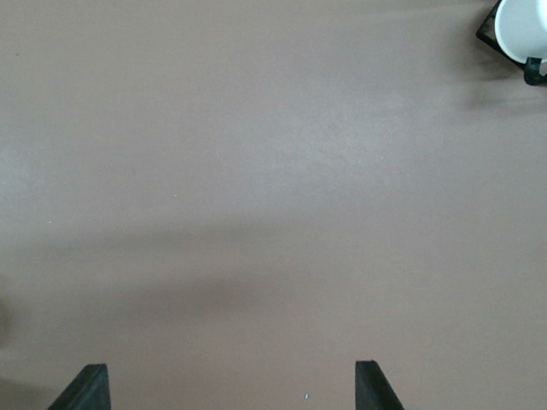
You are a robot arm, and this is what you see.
**Question:** So how far away from us is the point at 403,127 in this picture?
**Answer:** Around 22 in.

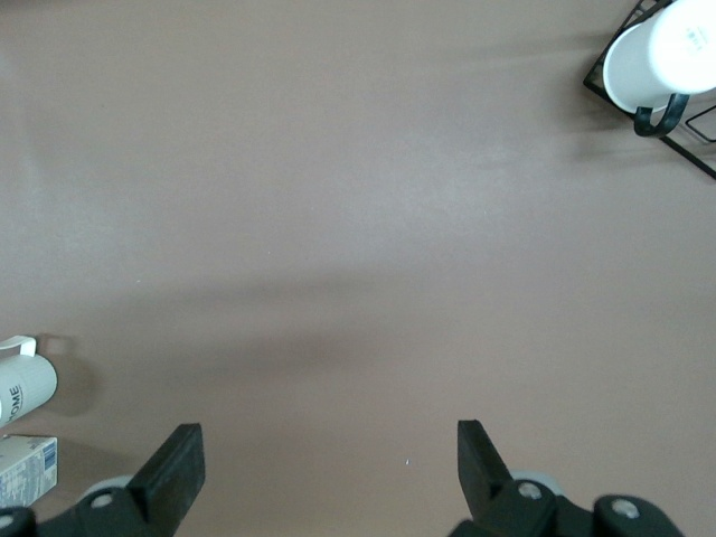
**Question:** So how far away from us is the point at 652,457 in this picture?
**Answer:** Around 23 in.

